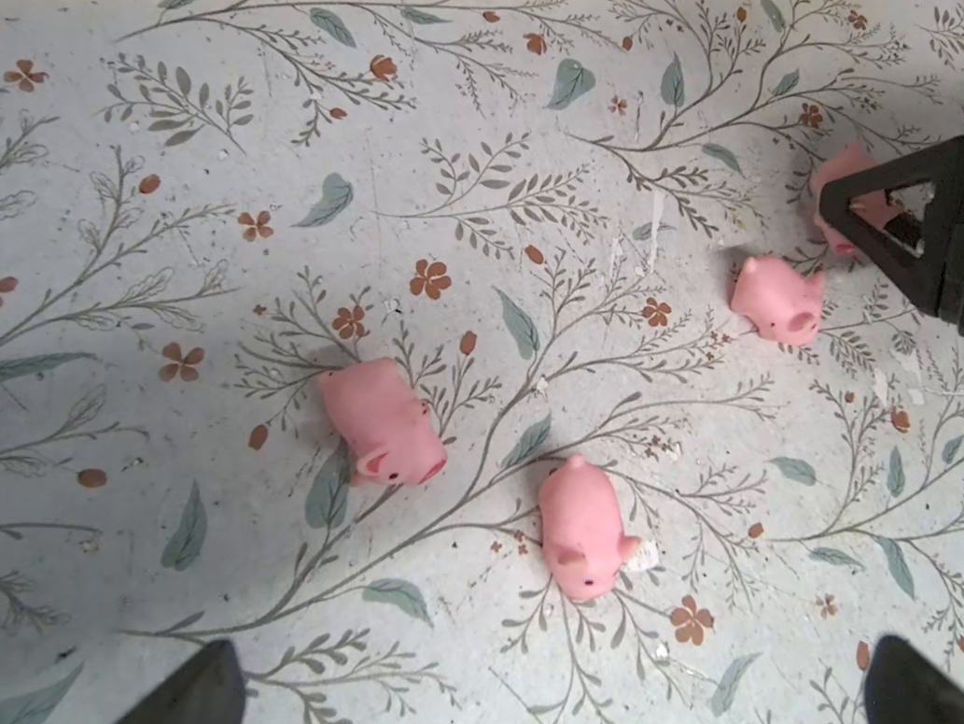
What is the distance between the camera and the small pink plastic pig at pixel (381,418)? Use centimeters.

Its depth is about 21 centimeters.

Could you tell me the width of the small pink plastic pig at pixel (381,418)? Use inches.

Approximately 1 inch.

